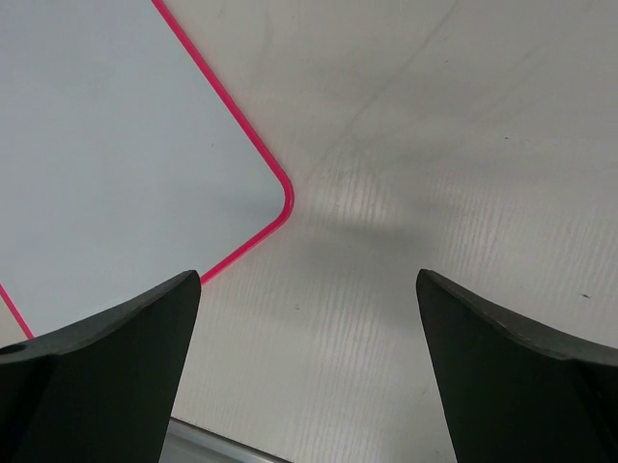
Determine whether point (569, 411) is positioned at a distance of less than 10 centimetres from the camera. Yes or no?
yes
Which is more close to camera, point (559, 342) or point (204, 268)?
point (559, 342)
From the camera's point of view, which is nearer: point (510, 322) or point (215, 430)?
point (510, 322)
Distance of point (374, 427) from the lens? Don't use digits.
twenty-seven centimetres
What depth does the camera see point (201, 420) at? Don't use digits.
thirty-one centimetres
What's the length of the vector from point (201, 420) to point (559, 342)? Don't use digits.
thirty centimetres
